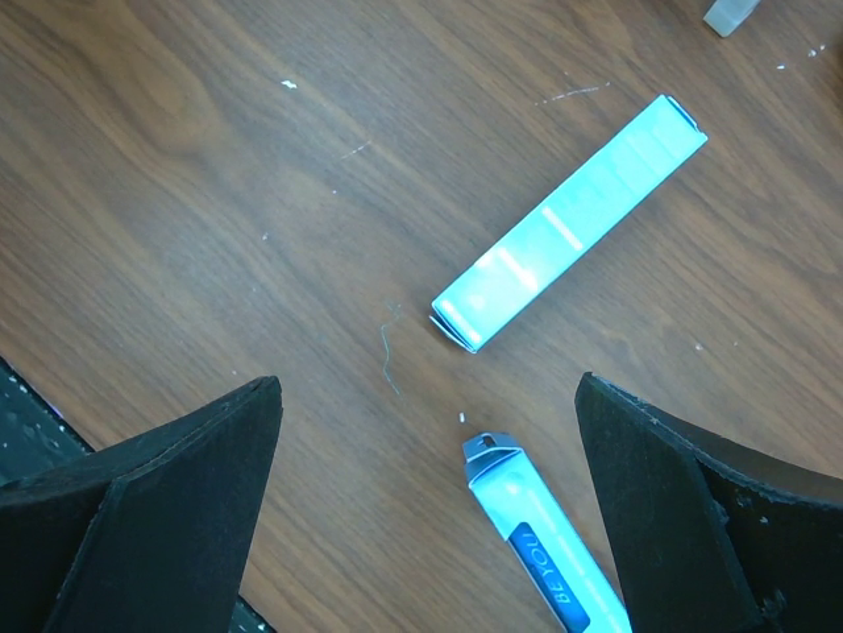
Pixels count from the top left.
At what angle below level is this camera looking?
88 degrees
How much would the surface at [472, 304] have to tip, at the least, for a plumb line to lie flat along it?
89 degrees
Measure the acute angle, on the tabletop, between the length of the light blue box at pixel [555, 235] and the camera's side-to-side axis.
42 degrees
